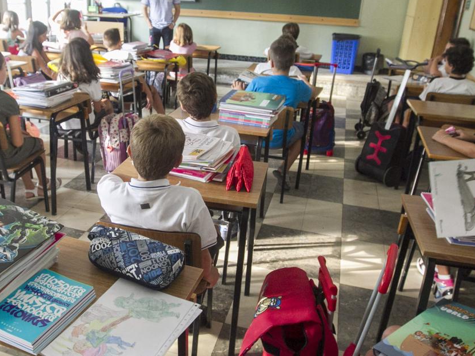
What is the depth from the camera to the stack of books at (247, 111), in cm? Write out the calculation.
Opposite edges: (218, 101), (281, 110)
Actual span across the view: about 37.2 cm
Span in the image = sqrt((281 - 218)^2 + (110 - 101)^2) = 64 px
Focal length: about 430 px
Distance = focal length * actual span / span in the image = 430 * 37.2 / 64 = 249.9 cm
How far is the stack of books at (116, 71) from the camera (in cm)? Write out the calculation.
Opposite edges: (100, 73), (134, 68)
Actual span across the view: about 29.2 cm
Span in the image = sqrt((134 - 100)^2 + (73 - 68)^2) = 34 px
Distance = focal length * actual span / span in the image = 430 * 29.2 / 34 = 369.3 cm
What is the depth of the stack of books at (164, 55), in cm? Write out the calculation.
Opposite edges: (145, 53), (178, 55)
Actual span across the view: about 37.7 cm
Span in the image = sqrt((178 - 145)^2 + (55 - 53)^2) = 33 px
Distance = focal length * actual span / span in the image = 430 * 37.7 / 33 = 491.2 cm
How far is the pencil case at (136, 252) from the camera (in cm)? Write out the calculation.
Opposite edges: (87, 236), (180, 272)
Actual span across the view: about 25.3 cm
Span in the image = sqrt((180 - 87)^2 + (272 - 236)^2) = 100 px
Distance = focal length * actual span / span in the image = 430 * 25.3 / 100 = 108.8 cm
